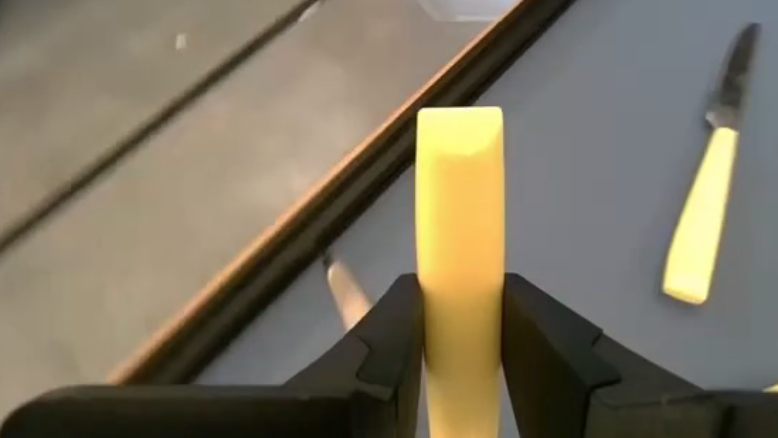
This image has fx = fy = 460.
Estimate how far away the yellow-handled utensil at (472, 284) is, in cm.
10.0
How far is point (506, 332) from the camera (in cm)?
9.5
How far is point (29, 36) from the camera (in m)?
1.875
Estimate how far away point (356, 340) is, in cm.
7.1
